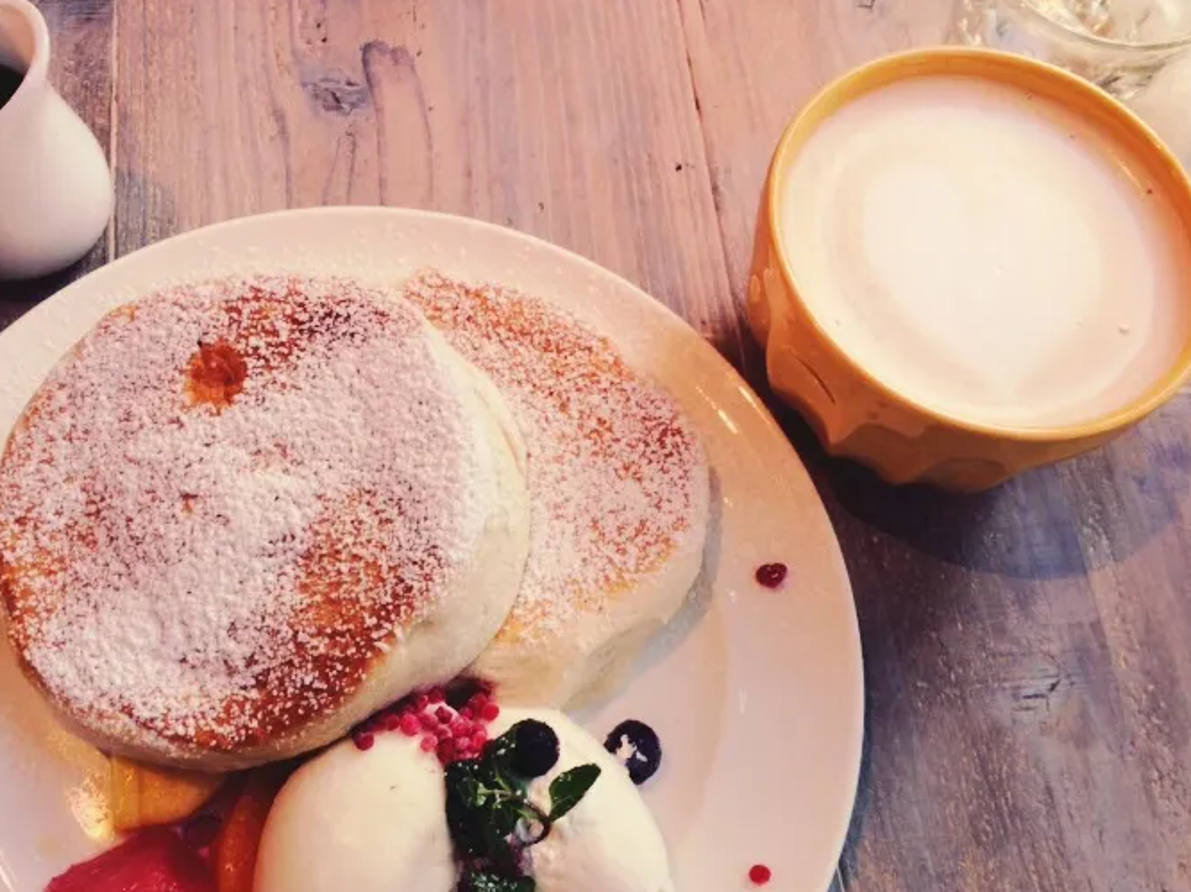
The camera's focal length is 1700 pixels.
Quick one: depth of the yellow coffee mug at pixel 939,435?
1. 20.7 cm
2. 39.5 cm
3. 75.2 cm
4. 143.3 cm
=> 2
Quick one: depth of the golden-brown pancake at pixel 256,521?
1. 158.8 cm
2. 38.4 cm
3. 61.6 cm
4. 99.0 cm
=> 2
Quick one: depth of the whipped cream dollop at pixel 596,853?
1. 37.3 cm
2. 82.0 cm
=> 1
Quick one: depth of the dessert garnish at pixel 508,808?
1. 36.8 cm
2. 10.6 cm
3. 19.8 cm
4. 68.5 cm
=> 1
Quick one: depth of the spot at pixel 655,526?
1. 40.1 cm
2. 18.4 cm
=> 1
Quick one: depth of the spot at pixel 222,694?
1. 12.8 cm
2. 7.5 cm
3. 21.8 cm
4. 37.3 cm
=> 4
